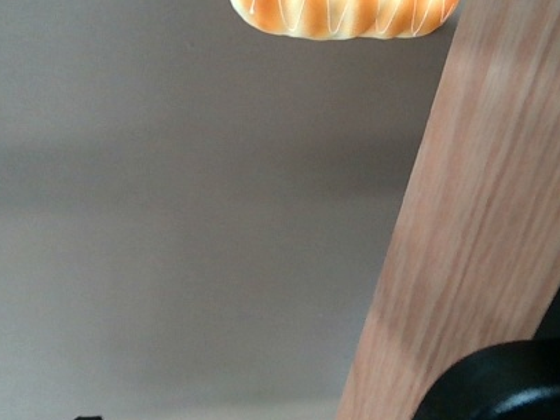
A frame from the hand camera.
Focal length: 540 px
Taking 100 mm as the threshold, is the spot at pixel (362, 351) beyond it from the camera? Reply YES or NO.
YES.

What is the distance between the spot at pixel (542, 258) and the spot at pixel (347, 230), measured point to point? [millimeters] Answer in a sentence.
Going straight from the spot at pixel (542, 258) to the spot at pixel (347, 230) covers 273 mm.

Which has the larger distance to the camera, the spot at pixel (21, 383) or the spot at pixel (341, 98)? Answer in a sentence.
Of the spot at pixel (21, 383) and the spot at pixel (341, 98), the more remote from the camera is the spot at pixel (21, 383).

depth from camera for the spot at pixel (542, 258)
[millimeters] Answer in a sentence.
The spot at pixel (542, 258) sits 135 mm from the camera.

Estimate how far from the lens the spot at pixel (246, 194) is. [millimeters] Answer in a sentence.
From where the picture was taken, the spot at pixel (246, 194) is about 375 mm away.

Tell me: the spot at pixel (238, 131) or the spot at pixel (347, 230), which is nearer the camera? Answer in a sentence.
Of the spot at pixel (347, 230) and the spot at pixel (238, 131), the one nearer the lens is the spot at pixel (238, 131).

